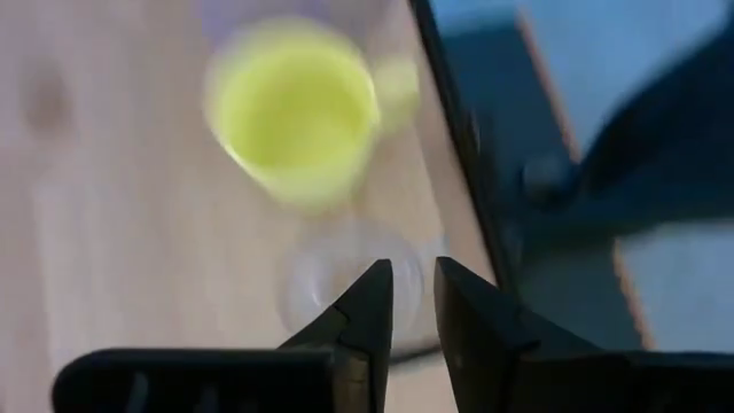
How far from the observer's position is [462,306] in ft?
0.240

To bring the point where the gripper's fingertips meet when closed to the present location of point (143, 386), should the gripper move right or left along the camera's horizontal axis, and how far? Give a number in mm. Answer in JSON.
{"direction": "left", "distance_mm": 32}

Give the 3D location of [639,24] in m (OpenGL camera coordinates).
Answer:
(0.923, 0.637, -1.259)

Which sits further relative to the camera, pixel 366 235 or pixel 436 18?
pixel 436 18

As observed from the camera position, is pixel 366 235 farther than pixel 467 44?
No

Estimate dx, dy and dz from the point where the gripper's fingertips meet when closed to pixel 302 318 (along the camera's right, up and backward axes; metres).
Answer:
(-0.082, -0.094, -0.280)

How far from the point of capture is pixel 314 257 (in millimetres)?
401

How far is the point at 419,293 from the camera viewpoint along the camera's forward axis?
0.404m

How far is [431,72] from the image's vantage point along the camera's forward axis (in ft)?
1.479

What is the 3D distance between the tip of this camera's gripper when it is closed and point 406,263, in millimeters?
303

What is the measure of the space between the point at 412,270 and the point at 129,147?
0.336 meters

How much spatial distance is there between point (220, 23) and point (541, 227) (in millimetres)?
444

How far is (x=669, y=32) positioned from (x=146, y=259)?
65.53 inches

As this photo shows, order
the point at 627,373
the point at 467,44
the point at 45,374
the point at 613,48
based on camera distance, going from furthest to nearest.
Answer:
the point at 613,48
the point at 467,44
the point at 45,374
the point at 627,373

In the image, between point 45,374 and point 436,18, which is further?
point 436,18

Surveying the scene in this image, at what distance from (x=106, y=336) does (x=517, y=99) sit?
526 millimetres

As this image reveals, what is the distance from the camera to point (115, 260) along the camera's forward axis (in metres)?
0.381

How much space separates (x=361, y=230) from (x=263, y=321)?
141 millimetres

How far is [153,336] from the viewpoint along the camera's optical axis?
0.373m

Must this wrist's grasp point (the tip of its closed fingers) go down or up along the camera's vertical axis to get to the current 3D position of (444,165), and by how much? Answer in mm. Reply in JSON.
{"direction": "up", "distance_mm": 71}

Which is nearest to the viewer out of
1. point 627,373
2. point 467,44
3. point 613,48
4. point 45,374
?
point 627,373

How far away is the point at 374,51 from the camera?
0.444m

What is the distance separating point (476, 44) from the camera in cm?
46.3

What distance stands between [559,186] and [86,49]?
565mm

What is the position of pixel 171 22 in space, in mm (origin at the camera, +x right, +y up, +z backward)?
(-231, 219, -427)

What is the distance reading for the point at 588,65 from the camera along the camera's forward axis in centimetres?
122.4

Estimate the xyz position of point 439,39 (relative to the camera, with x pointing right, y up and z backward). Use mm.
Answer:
(86, 211, -456)
